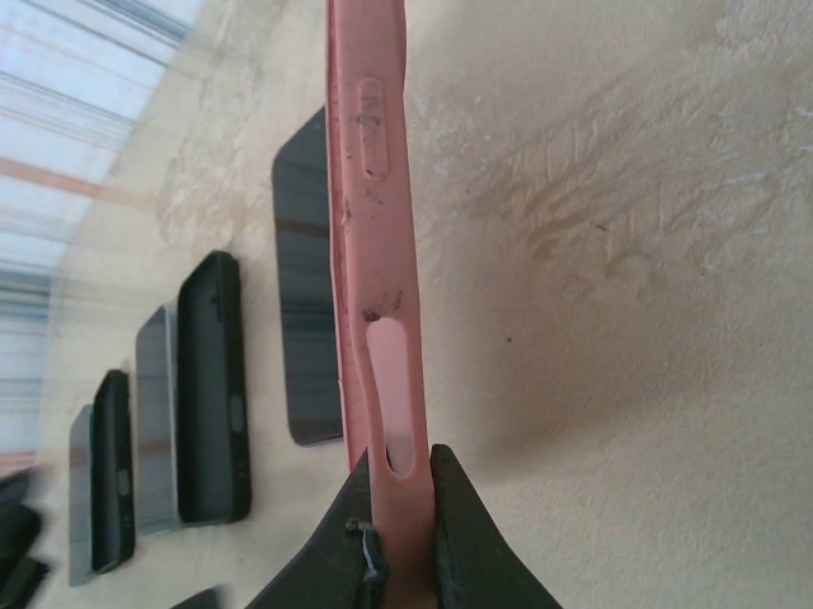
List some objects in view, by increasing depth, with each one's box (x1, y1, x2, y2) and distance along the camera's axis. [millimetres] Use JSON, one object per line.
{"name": "black smartphone", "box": [272, 108, 343, 444], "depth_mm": 240}
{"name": "black phone case", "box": [175, 251, 252, 525], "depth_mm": 279}
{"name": "gray smartphone", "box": [135, 304, 180, 534], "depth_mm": 324}
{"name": "black phone case", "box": [90, 370, 135, 575], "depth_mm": 398}
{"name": "gray smartphone", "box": [69, 405, 94, 586], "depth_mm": 419}

